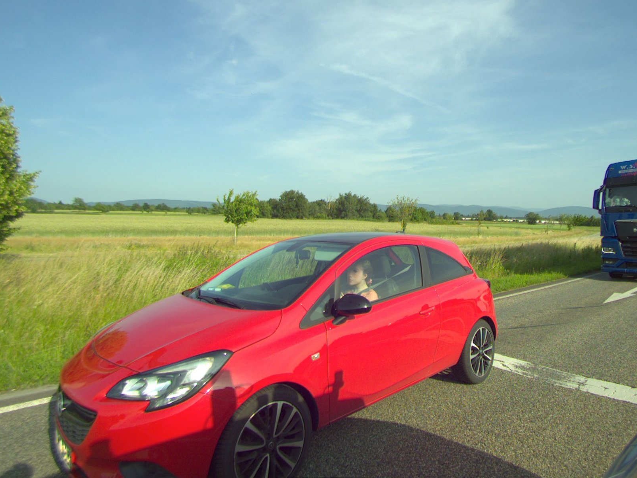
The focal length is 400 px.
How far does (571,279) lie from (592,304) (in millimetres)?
4583

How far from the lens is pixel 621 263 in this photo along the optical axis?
1189cm

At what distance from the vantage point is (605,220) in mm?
12156

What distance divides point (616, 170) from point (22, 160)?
19919mm

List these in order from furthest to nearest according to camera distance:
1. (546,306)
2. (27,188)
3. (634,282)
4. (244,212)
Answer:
(244,212), (27,188), (634,282), (546,306)

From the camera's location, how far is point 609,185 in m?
12.2

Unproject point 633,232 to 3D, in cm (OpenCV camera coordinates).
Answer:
(954, -20, 1159)

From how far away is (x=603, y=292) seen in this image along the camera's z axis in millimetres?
9226

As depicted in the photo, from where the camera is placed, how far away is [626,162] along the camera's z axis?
12.0m

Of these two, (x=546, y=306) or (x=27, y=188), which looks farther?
(x=27, y=188)

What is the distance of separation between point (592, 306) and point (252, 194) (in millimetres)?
25633

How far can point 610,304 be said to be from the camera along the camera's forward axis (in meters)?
7.73

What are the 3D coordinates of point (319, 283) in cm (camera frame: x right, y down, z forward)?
(2, 50, 457)

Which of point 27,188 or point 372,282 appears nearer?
point 372,282

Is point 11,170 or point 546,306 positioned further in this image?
point 11,170

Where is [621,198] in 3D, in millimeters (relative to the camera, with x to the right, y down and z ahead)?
(10021, -1291, 12641)

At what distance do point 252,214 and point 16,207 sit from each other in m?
18.8

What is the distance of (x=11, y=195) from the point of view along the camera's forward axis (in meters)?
12.3

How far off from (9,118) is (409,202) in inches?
1214

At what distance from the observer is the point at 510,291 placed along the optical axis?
9.66 metres

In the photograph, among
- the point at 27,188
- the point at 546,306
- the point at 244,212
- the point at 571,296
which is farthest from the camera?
the point at 244,212

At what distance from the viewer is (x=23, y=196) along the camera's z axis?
1246 cm

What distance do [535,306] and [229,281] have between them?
22.0ft
